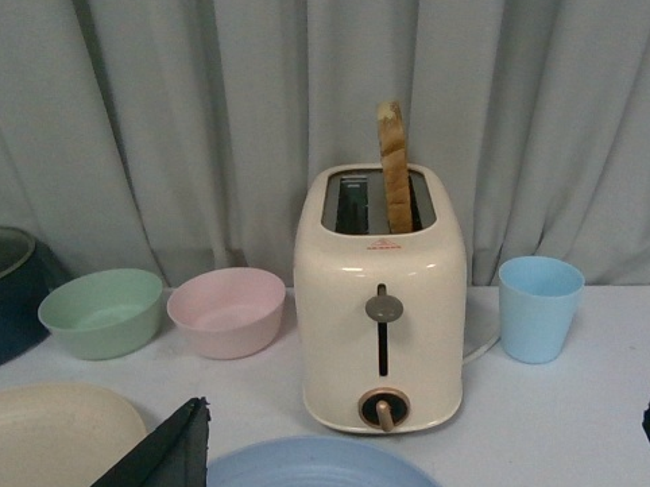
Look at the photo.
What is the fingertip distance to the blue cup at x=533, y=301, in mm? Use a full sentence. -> Measured from the fingertips, the blue cup at x=533, y=301 is 389 millimeters away.
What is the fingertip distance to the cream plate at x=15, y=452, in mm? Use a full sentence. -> Measured from the fingertips, the cream plate at x=15, y=452 is 439 millimeters away.
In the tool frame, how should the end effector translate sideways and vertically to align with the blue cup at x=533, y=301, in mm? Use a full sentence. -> Move the gripper 139 millimeters to the right and 178 millimeters down.
